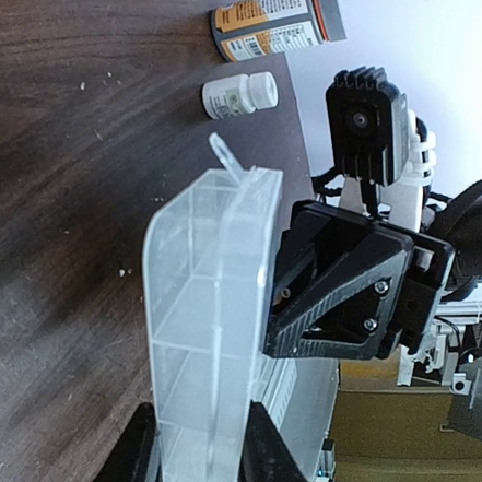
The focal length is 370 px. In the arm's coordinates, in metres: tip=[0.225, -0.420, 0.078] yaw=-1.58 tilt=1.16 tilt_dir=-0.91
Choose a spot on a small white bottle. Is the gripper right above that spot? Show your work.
Small white bottle: at (241, 94)
Where the gripper would land: (41, 381)
Offset right in the picture ≈ 0.117 m
Offset up in the picture ≈ 0.172 m
Picture right, in the arm's axes = (cos(yaw), sin(yaw)) = (cos(-1.58), sin(-1.58)) = (-0.009, -1.000)
Picture up, in the arm's axes = (-sin(yaw), cos(yaw)) = (1.000, -0.009)
Move = offset right × picture right + offset up × picture up = 0.117 × (-0.009, -1.000) + 0.172 × (1.000, -0.009) = (0.171, -0.119) m
Target = tip + move = (0.225, -0.420) + (0.171, -0.119) = (0.396, -0.539) m
Length of the move = √(0.171² + (-0.119)²) = 0.208 m
Lined up (within 0.02 m)? 0.208 ≥ 0.02, so no
